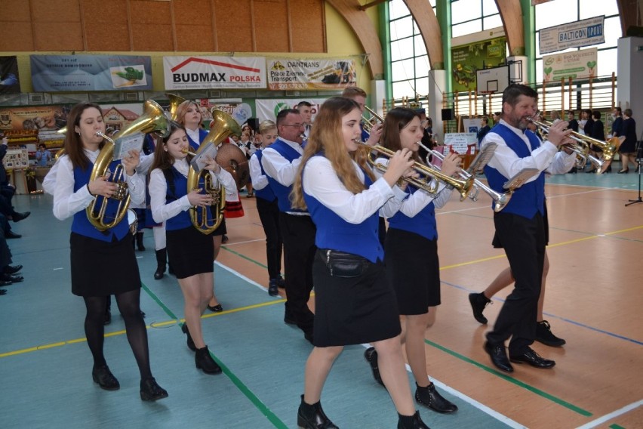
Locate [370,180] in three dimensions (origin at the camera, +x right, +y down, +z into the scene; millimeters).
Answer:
(254, -175, 2930)

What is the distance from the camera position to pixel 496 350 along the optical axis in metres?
3.86

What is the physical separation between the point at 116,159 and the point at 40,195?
17.1 m

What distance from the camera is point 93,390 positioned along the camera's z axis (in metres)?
3.85

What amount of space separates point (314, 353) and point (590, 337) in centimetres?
255

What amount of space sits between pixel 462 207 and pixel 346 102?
892 cm

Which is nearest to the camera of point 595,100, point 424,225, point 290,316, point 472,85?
point 424,225

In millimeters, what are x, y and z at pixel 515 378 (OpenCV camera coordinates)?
(1281, 1082, 3697)

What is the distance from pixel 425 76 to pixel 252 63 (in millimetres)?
7869

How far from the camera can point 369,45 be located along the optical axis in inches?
1055

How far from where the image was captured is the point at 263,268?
23.4ft

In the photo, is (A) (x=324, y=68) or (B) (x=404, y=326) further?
(A) (x=324, y=68)

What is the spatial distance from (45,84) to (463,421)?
2154cm

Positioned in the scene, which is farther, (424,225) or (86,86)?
(86,86)

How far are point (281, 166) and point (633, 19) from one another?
16572 millimetres

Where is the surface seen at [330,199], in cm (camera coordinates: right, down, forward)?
(4, -7, 261)

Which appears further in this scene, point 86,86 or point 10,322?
point 86,86

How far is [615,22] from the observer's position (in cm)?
1797

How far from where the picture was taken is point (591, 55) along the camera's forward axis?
18.6m

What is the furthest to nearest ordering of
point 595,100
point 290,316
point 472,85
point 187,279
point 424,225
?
1. point 472,85
2. point 595,100
3. point 290,316
4. point 187,279
5. point 424,225

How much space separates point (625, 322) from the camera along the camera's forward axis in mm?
4531

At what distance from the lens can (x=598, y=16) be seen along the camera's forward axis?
18.1m

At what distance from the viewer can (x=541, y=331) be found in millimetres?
4277
